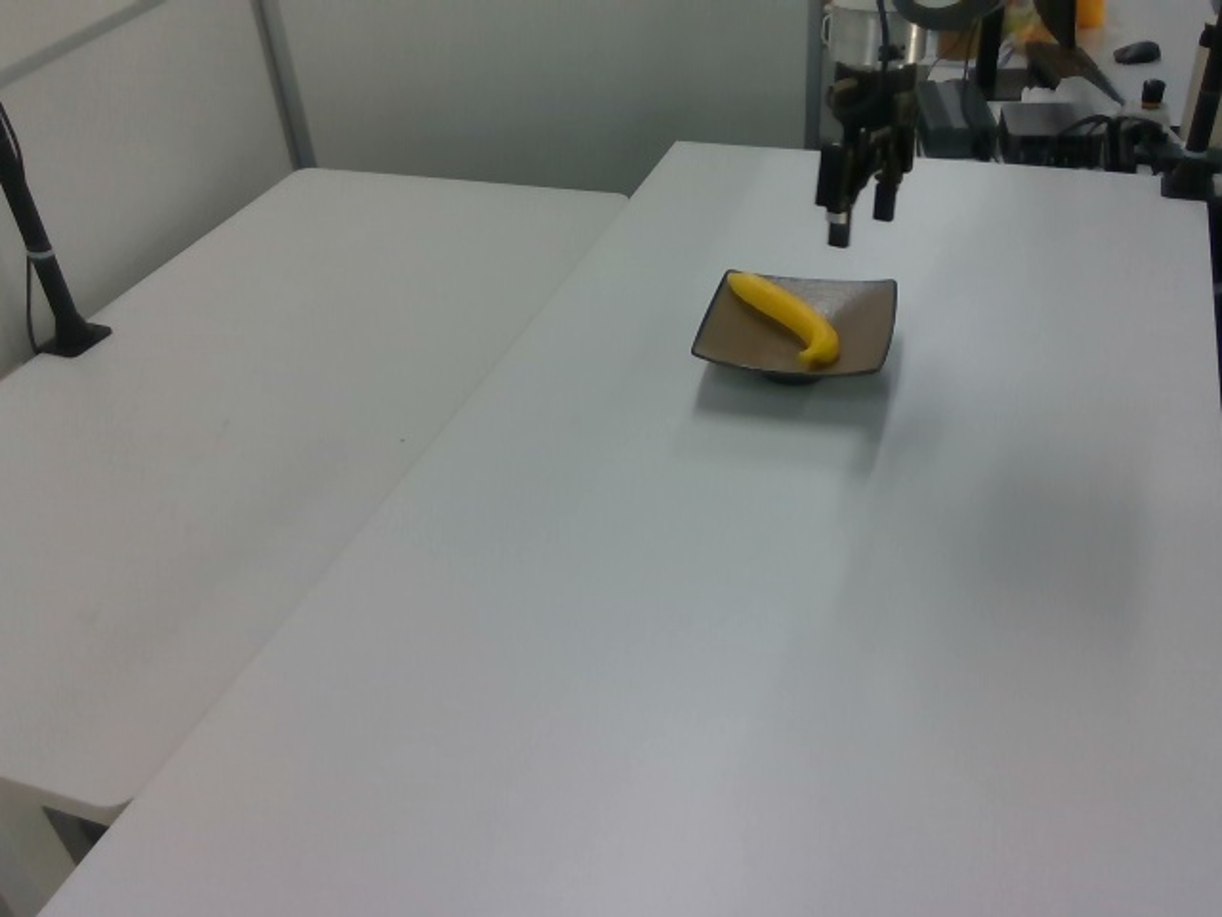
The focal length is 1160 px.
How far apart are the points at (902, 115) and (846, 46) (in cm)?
8.4
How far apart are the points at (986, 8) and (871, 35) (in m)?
0.14
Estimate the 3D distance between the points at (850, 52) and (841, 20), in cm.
3.0
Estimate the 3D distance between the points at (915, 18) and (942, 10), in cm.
2.9
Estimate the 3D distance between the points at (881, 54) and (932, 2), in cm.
12.9
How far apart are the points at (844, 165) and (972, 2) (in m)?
0.20
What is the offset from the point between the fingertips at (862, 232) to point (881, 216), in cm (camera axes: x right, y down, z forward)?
2.6, -2.1, 2.8
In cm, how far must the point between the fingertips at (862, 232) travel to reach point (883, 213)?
4.4
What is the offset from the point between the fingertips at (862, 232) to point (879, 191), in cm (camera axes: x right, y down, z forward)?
2.1, -4.5, 1.7
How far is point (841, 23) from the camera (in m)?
1.06
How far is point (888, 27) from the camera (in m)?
1.04
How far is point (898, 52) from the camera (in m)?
1.05
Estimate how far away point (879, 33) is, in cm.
103.9
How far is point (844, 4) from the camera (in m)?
1.05
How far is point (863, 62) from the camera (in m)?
1.06
